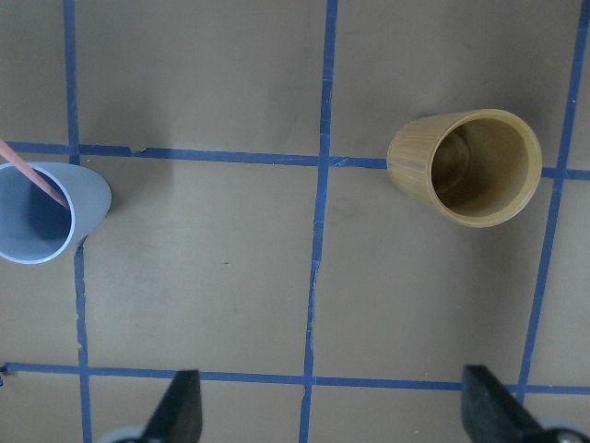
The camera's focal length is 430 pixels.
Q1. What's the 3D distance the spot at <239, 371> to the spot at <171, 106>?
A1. About 28.5 centimeters

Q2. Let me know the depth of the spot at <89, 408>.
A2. About 47.4 centimeters

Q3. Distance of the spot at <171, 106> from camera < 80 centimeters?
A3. Yes

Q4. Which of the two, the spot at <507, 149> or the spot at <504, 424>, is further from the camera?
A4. The spot at <507, 149>

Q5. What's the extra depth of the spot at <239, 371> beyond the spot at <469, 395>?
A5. About 32.8 centimeters

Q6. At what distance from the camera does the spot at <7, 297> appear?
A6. About 44.9 centimeters

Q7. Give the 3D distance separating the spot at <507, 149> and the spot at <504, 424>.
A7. About 27.1 centimeters

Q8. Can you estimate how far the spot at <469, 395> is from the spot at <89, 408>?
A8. About 46.6 centimeters

